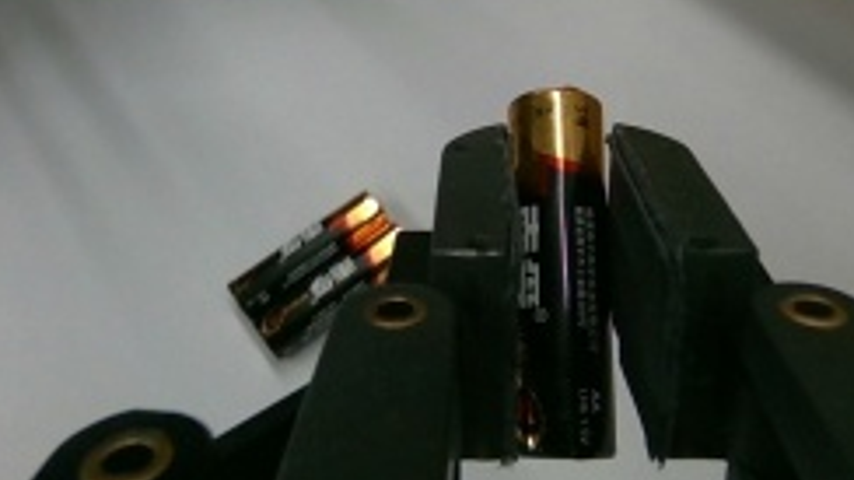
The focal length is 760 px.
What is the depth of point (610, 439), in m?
0.09
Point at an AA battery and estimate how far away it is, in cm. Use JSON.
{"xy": [554, 127], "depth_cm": 10.6}
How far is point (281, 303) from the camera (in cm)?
21.7
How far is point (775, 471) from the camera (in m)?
0.07
